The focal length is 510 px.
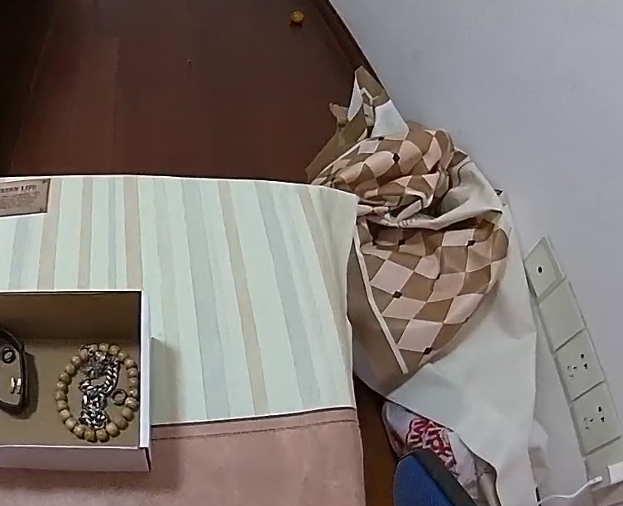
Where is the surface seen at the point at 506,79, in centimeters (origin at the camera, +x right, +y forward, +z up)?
(38.1, 87.7, 32.4)

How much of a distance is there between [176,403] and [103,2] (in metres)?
1.755

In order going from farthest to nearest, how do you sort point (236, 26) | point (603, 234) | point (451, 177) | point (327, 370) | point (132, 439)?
point (236, 26) > point (451, 177) > point (603, 234) > point (327, 370) > point (132, 439)

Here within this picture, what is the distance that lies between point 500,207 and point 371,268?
24.9 cm

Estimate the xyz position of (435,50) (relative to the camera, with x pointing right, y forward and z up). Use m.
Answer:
(0.310, 1.111, 0.469)

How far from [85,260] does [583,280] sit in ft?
2.324

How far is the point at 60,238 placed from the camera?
1.465ft

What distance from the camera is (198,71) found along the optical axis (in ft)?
4.649

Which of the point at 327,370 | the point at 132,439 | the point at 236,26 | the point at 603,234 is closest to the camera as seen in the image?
the point at 132,439

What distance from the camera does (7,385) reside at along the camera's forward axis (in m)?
0.345

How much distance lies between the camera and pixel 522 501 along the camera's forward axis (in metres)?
0.665

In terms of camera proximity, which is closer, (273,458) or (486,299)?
(273,458)

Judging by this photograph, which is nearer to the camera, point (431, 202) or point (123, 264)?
point (123, 264)

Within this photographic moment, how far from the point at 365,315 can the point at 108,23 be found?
137.0cm

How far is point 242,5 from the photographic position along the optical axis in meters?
1.755

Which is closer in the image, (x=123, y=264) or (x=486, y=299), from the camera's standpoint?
(x=123, y=264)

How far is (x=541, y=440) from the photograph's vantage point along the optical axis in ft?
2.395

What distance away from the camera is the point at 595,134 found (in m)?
0.684

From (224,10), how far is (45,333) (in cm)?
164.2

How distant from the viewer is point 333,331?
452mm

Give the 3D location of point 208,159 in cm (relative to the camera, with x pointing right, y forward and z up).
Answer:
(-24.1, 119.5, 22.5)

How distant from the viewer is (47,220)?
45.5 cm

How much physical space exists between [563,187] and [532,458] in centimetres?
43.1
